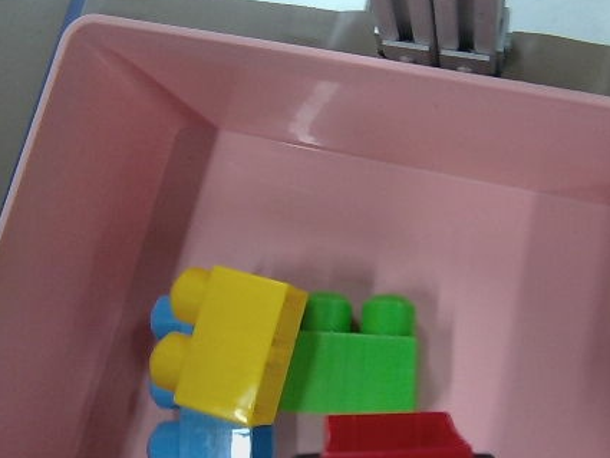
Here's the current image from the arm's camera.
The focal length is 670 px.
Checking: how far is point x=250, y=108 from my camera right now?
A: 594 mm B: 200 mm C: 344 mm D: 1023 mm
C
How far does the camera sit from point x=345, y=167?
A: 169 mm B: 791 mm C: 78 mm D: 366 mm
D
What is the depth value of point x=162, y=72?
A: 1994 mm B: 331 mm C: 1096 mm D: 603 mm
B
What depth would a depth sensor at the camera report for point x=138, y=79?
A: 186 mm B: 342 mm
B
How far from the camera would you say point x=332, y=194 is?
A: 747 mm B: 1070 mm C: 364 mm D: 522 mm
C
Is point x=204, y=216 less than 650 mm out from the lens?
A: Yes B: No
A
Is the separation between point x=508, y=234 and the camera under 100 mm?
A: Yes B: No
B
